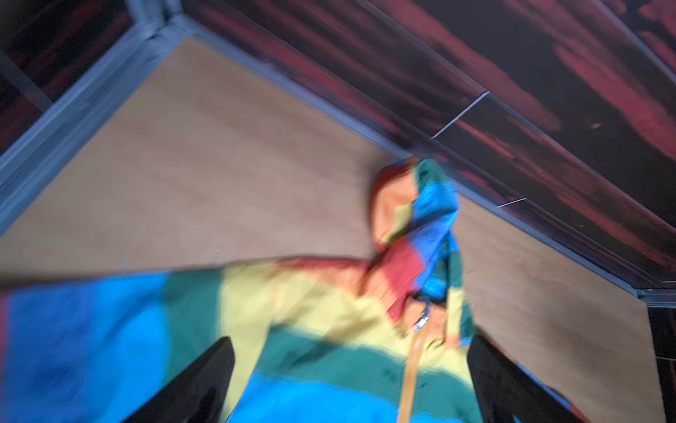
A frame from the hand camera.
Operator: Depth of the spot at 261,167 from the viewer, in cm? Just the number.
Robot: 33
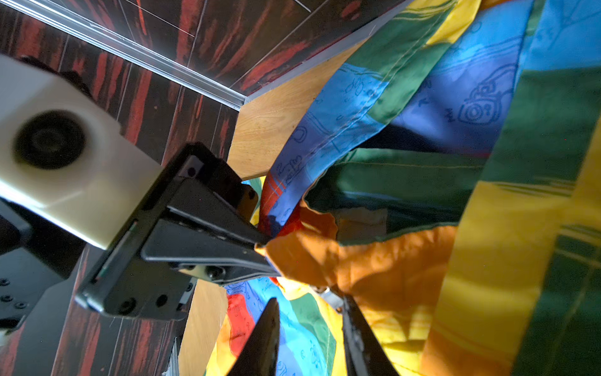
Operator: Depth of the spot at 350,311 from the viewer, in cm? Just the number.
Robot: 8
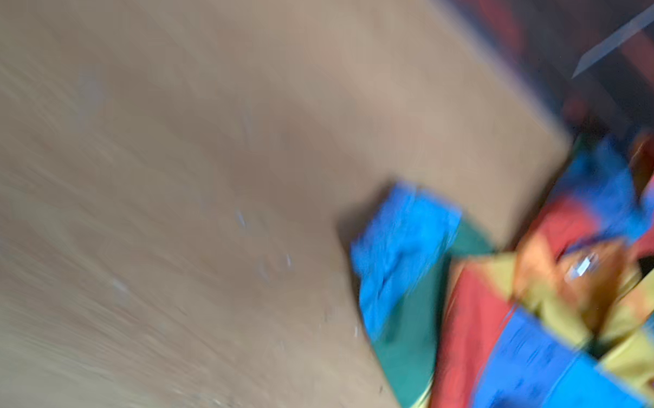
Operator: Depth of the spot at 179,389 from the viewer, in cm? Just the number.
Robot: 19
